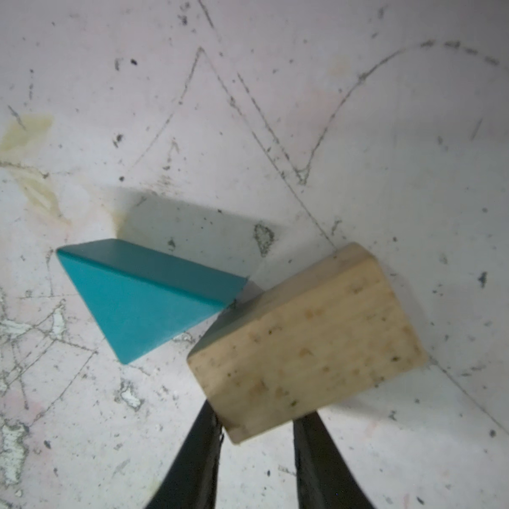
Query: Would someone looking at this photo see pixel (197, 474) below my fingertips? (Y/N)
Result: Y.
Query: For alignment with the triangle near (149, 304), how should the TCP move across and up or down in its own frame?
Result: Left: 1.2 in; up: 1.5 in.
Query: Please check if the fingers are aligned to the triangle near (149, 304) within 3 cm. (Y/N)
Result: N.
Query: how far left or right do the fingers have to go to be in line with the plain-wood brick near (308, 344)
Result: Right: 0.6 in.
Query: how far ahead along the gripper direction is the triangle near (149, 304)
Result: 0.2 in.
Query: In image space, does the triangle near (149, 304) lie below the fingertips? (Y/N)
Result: N.
